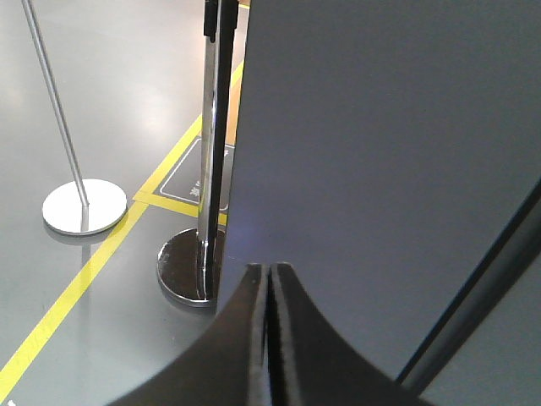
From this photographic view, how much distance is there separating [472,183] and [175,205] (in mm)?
1234

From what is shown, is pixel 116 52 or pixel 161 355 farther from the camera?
pixel 116 52

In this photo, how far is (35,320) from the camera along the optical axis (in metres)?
1.169

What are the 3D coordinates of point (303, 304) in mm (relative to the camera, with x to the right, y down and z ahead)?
(8, 25, 92)

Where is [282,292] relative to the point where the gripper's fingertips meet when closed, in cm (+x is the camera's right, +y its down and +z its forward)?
(0.3, -0.6, -2.3)

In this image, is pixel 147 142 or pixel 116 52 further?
pixel 116 52

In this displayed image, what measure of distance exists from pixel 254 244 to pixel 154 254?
0.822 m

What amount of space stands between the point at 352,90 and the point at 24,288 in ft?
3.900

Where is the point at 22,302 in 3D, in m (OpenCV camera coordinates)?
(-0.704, 0.321, 1.204)

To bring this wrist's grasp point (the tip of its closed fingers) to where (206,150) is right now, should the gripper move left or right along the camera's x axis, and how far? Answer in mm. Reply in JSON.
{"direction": "left", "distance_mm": 157}

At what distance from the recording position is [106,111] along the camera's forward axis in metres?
2.021

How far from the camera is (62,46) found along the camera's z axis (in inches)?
98.48

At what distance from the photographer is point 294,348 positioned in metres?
0.075

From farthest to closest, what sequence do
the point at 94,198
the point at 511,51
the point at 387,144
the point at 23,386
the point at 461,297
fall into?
the point at 94,198
the point at 23,386
the point at 461,297
the point at 387,144
the point at 511,51

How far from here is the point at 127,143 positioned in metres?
1.846

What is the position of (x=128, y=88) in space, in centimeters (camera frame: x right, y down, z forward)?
(-73.8, -54.1, 221.4)

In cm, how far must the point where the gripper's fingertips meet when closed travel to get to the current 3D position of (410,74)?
38.6

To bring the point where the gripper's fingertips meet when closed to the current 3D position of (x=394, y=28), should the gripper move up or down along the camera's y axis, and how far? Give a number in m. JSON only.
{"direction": "up", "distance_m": 0.192}

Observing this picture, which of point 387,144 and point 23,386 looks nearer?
point 387,144

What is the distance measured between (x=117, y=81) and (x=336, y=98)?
2044mm

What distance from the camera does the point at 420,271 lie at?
1.994 feet

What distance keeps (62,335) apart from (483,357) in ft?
3.381

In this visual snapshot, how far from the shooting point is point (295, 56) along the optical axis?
462mm

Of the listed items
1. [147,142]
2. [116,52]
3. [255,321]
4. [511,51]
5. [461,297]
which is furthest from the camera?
[116,52]

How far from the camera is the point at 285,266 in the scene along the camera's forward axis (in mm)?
111

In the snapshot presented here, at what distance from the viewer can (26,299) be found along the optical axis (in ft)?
3.986

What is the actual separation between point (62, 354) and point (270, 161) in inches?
35.64
